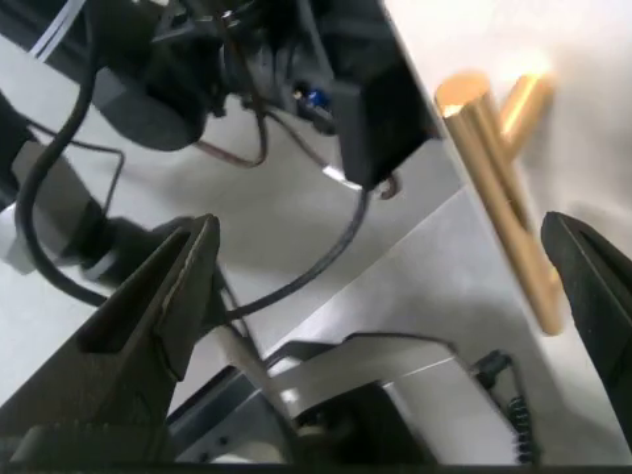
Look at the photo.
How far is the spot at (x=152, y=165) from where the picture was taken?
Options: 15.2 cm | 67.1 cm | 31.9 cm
67.1 cm

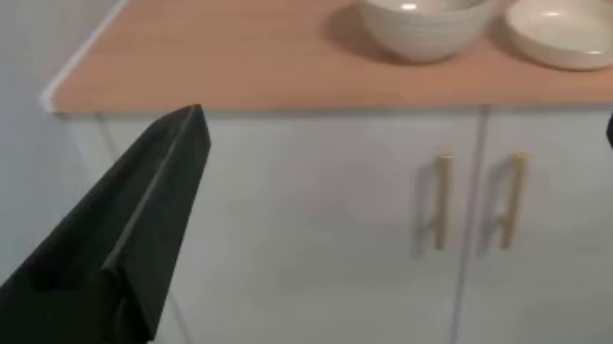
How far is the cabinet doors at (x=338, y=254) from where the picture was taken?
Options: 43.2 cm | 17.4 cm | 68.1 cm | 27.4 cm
68.1 cm

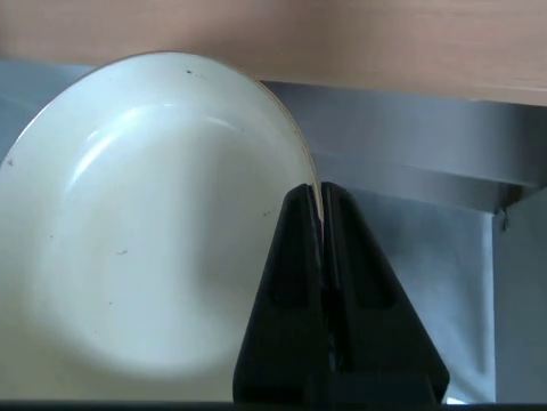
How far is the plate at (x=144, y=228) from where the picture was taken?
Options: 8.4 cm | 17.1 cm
17.1 cm

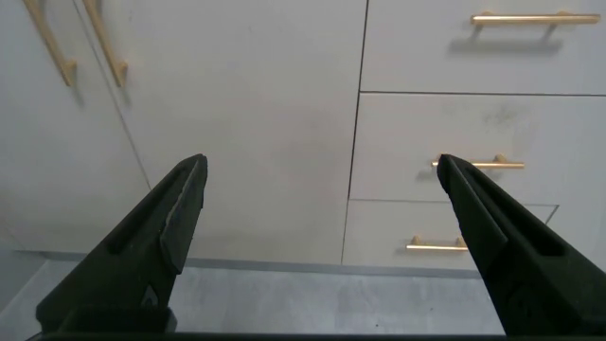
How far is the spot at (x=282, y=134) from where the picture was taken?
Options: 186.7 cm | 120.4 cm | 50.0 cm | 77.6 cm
50.0 cm

